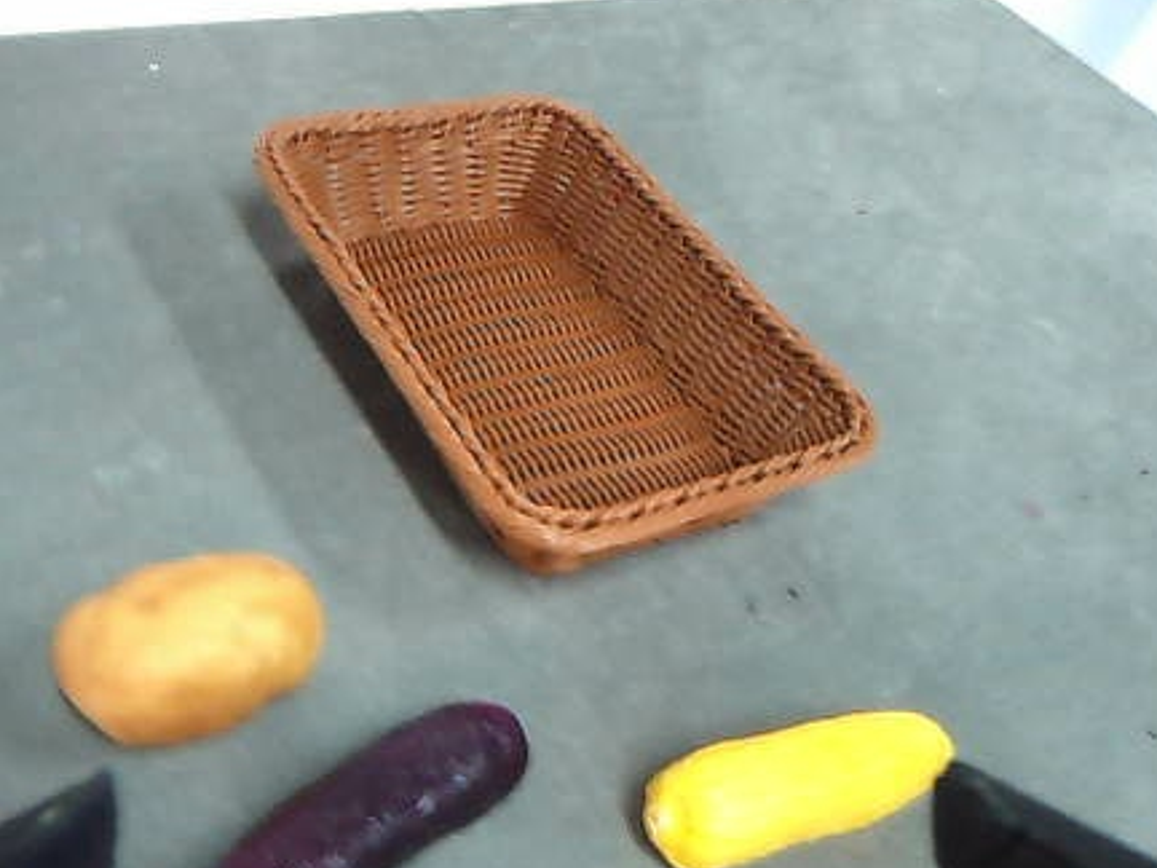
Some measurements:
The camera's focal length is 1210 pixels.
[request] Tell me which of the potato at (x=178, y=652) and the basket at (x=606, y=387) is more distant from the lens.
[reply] The basket is deeper.
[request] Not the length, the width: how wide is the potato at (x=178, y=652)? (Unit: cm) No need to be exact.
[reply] Around 6cm, I'd say.
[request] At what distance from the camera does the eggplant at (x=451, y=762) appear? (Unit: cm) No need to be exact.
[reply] 41cm, roughly.
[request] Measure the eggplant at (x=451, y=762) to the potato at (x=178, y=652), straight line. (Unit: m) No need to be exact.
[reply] They're about 0.10m apart.
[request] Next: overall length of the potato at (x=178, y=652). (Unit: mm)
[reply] It measures roughly 90mm.
